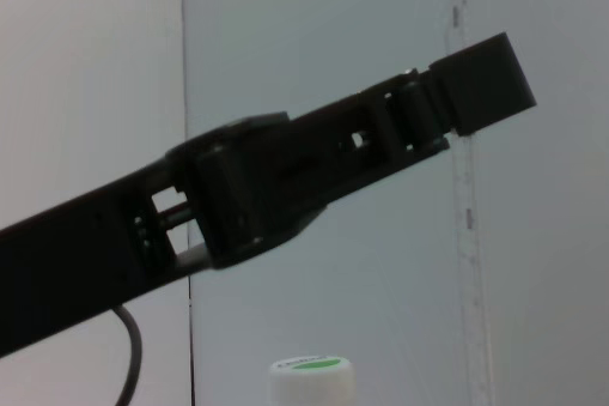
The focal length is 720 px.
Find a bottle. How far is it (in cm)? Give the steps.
Position in the image: (308, 386)
Edge pixels: (268, 388), (355, 388)
Size in pixels = 355 - 268 = 87 px
Real size: about 3.2 cm
Depth = focal length * real size / size in pixels = 720 * 3.2 / 87 = 26.5 cm
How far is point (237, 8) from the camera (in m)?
0.769
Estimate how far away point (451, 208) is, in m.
0.546
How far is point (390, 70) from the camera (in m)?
0.599
